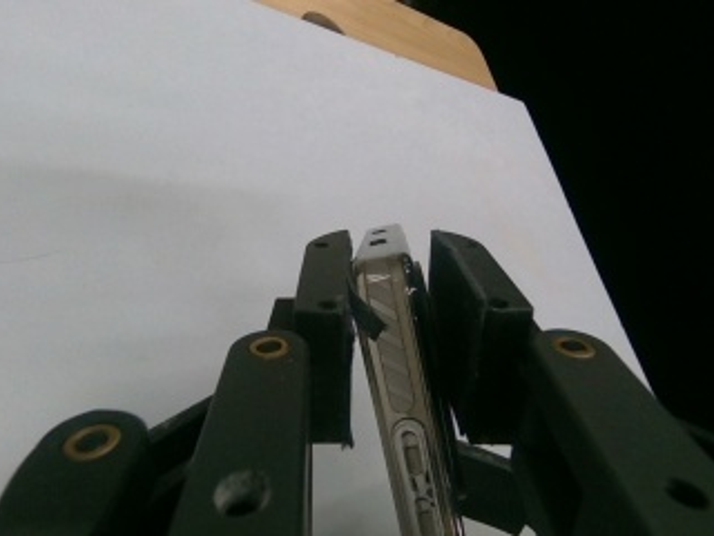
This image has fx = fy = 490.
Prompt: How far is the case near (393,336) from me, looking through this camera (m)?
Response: The z-distance from the camera to the case near (393,336) is 0.090 meters.

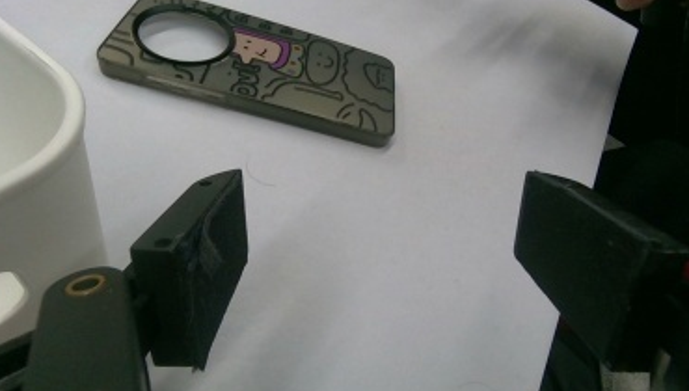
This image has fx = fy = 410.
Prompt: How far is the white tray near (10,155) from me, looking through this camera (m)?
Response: The z-distance from the camera to the white tray near (10,155) is 0.130 meters.

